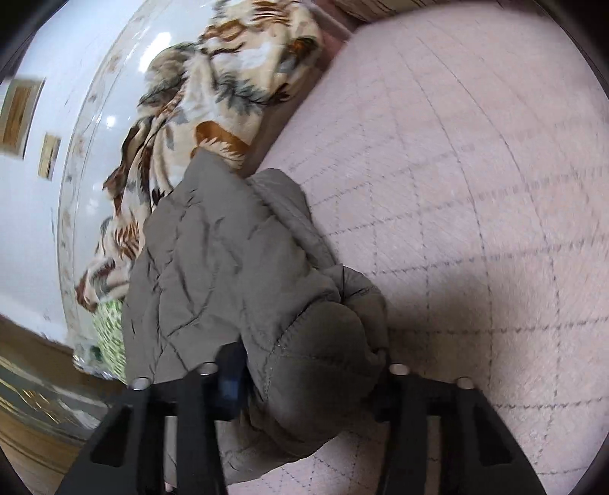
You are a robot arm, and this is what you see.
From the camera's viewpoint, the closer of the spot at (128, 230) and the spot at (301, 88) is the spot at (301, 88).
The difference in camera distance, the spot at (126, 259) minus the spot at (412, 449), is forty-one centimetres.
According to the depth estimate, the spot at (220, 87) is thirty centimetres from the camera.
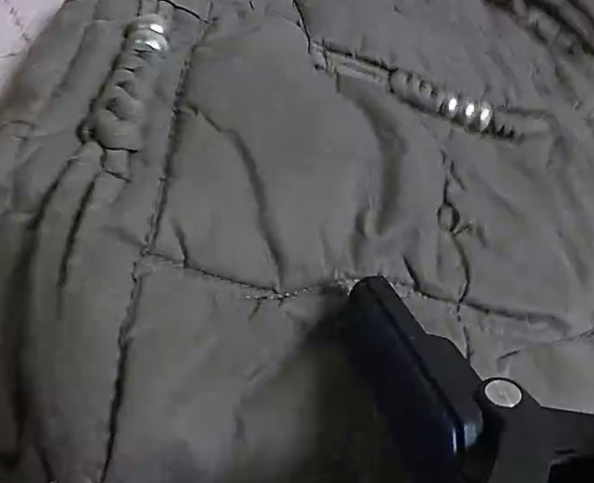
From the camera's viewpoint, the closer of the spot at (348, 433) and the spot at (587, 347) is the spot at (348, 433).
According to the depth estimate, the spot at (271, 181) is thirteen centimetres from the camera.
